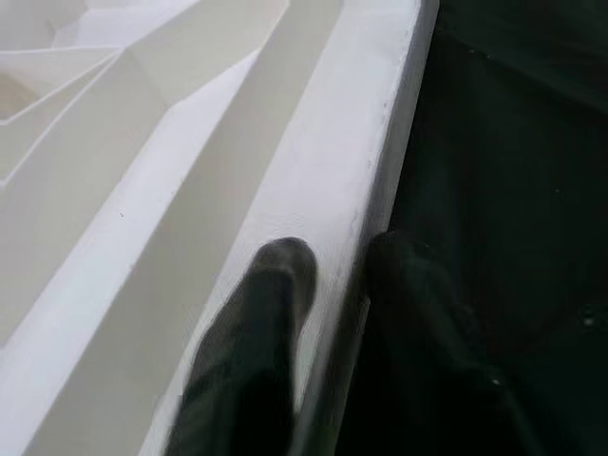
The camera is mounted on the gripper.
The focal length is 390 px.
please estimate depth for the point at (296,76)
Tell me briefly.
6.6 inches or so.
please estimate depth for the point at (269,227)
Tell me briefly.
5.1 inches or so.
please estimate depth for the point at (379,42)
Tell me briefly.
6.9 inches or so.
please estimate depth for the point at (190,305)
Tell me briefly.
4.4 inches or so.
please estimate depth for the point at (394,37)
Tell me briefly.
6.8 inches or so.
please estimate depth for the point at (412,307)
Tell me briefly.
2.7 inches or so.
What distance separates the point at (80,248) from the camera? Tell me briefly.
Maybe 5.6 inches.
